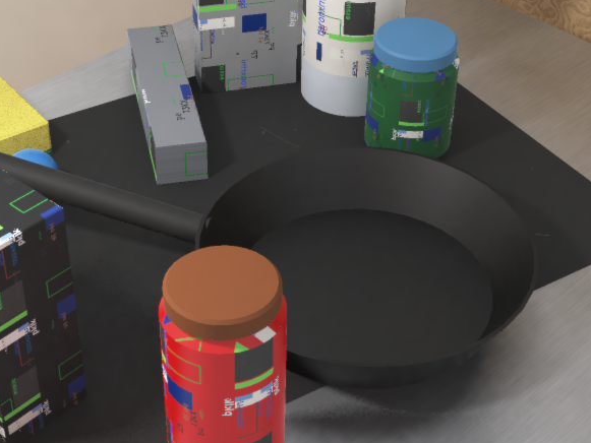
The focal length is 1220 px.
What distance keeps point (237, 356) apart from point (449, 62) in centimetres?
39.5

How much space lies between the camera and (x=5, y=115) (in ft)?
3.246

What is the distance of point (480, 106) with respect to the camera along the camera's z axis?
3.534ft

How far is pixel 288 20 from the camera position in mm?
1059

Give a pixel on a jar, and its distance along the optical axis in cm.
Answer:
(224,374), 65.3 cm

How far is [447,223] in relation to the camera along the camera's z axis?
93.0 centimetres

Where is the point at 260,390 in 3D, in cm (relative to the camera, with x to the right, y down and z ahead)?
(-1.9, 9.3, 67.1)

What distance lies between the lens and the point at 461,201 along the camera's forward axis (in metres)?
0.923

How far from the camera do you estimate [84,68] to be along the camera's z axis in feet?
3.656

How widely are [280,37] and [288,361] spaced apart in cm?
37.2

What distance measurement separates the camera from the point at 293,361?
0.788 meters

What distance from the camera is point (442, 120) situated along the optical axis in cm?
98.2

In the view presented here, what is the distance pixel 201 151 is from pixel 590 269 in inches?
12.35

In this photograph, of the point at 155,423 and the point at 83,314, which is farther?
the point at 83,314

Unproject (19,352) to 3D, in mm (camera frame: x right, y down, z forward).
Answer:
(-163, 77, 725)

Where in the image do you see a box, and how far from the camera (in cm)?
(167,106), 99.8 cm

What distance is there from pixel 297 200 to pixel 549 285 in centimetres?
20.1
